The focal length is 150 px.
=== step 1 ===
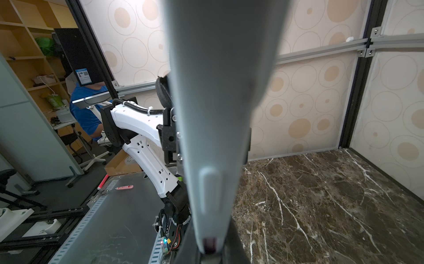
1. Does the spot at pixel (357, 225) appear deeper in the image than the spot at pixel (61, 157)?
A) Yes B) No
B
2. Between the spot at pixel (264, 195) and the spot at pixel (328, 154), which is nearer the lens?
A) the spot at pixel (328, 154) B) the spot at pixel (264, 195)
B
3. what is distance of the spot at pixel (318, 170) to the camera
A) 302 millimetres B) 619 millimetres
B
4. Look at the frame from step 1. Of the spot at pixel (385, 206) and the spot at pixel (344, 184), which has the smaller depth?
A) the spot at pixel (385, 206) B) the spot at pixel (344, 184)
A
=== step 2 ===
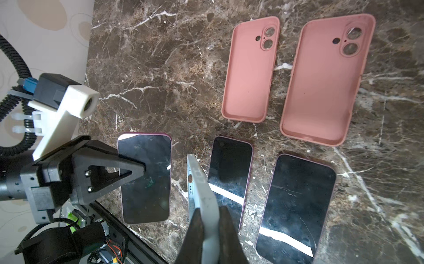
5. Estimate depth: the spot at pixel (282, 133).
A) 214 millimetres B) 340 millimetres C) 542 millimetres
A
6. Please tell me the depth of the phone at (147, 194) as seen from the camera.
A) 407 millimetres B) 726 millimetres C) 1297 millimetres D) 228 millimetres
D
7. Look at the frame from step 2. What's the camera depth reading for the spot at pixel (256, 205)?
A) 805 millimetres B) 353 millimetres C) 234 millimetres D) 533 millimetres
C
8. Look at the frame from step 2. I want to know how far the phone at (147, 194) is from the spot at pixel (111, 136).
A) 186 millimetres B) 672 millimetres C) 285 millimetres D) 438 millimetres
C
